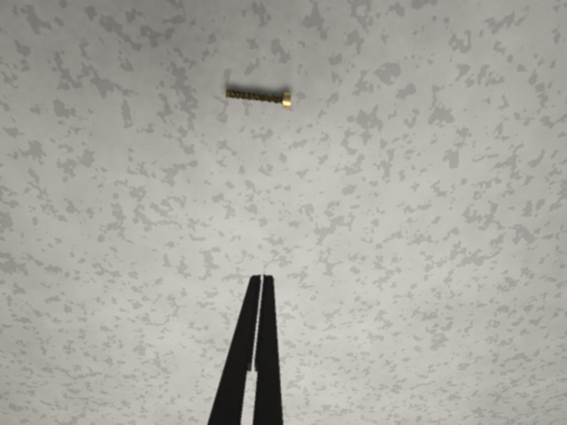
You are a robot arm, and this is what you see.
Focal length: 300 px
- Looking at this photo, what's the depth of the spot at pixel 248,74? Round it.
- 7 in
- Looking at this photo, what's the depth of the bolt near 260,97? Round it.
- 7 in
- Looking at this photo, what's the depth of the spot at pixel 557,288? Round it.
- 11 in
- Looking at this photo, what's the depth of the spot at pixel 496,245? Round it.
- 10 in
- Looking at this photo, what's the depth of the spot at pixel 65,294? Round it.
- 10 in
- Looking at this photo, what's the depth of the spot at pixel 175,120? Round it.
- 7 in
